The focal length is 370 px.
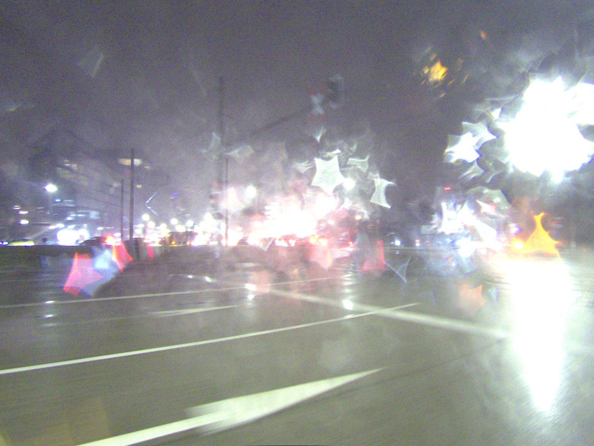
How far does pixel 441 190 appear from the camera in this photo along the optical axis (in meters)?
45.5

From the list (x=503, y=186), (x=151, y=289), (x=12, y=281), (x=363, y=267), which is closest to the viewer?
(x=151, y=289)

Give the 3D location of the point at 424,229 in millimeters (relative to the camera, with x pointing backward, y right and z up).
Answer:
(-46325, 16100, -779)

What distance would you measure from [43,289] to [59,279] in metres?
1.89

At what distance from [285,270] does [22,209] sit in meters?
66.9

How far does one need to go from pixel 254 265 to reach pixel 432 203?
36.6 metres

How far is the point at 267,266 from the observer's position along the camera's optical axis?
1461cm

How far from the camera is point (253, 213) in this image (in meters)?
71.6

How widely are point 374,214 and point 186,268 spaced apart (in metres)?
42.0

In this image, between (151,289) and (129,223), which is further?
(129,223)

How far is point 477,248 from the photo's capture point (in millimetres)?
61018

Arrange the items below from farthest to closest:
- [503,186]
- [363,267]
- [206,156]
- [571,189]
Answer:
[503,186]
[571,189]
[206,156]
[363,267]

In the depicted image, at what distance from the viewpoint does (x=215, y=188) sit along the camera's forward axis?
17376 mm

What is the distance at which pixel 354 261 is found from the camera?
1719 centimetres

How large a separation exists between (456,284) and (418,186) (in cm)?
3813

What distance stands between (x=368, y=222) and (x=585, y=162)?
26.2m

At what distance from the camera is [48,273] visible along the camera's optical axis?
37.2 feet

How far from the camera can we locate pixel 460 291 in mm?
9141

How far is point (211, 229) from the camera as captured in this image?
57.5 feet

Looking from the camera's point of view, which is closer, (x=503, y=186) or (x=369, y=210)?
(x=503, y=186)

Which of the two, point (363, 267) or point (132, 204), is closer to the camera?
point (363, 267)

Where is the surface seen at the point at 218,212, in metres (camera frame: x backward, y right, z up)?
(-17.43, -3.73, 0.48)

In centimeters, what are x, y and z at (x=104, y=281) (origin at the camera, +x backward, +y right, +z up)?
(-1025, -544, -158)
